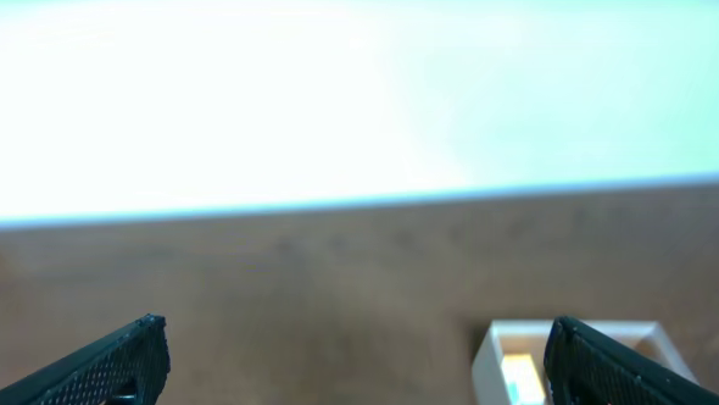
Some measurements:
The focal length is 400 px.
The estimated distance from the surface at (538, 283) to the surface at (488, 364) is 22cm.
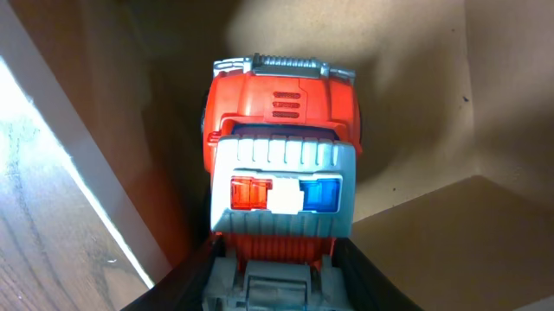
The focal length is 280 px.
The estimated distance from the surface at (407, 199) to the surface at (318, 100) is 15cm.
